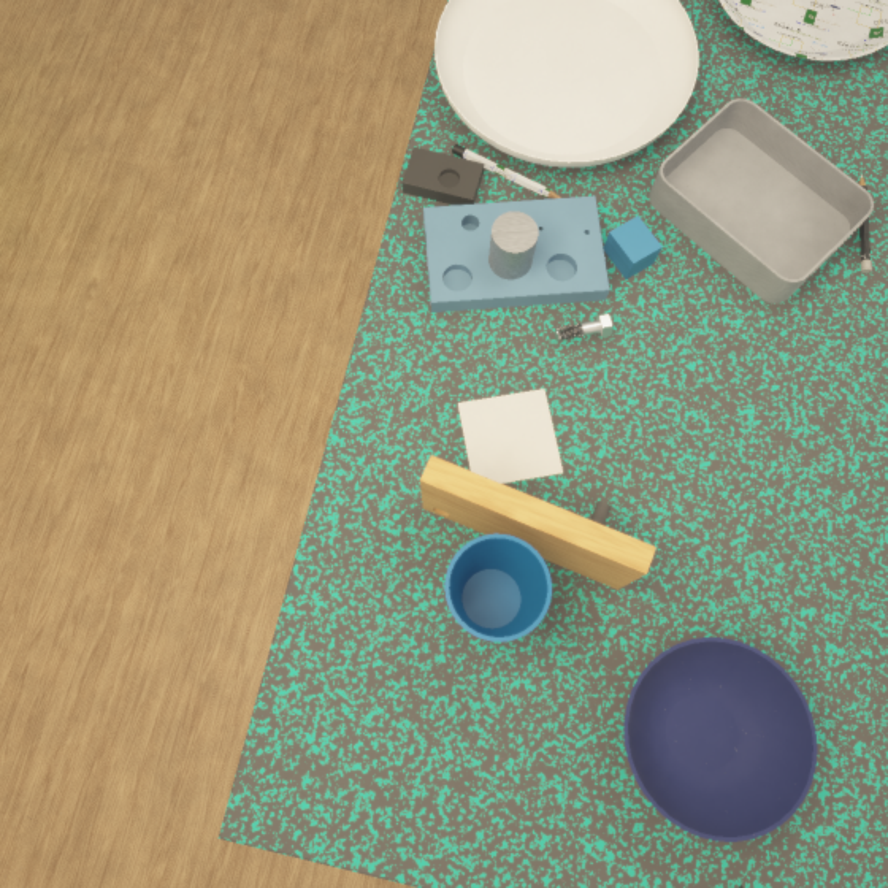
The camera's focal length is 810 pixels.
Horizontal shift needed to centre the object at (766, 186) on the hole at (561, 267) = 0.194 metres
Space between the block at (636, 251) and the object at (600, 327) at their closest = 0.045 metres
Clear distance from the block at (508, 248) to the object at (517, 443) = 0.081 metres
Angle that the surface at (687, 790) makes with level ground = 41°
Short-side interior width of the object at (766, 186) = 0.118 metres
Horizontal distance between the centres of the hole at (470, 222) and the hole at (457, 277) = 0.056 metres
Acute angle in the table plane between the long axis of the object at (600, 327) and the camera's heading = 77°
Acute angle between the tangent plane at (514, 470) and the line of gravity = 90°
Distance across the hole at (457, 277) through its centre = 0.026 metres
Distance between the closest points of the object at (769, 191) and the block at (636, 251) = 0.036 metres
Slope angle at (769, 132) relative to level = 90°
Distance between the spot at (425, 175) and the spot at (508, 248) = 0.136 metres
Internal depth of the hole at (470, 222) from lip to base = 0.015 metres
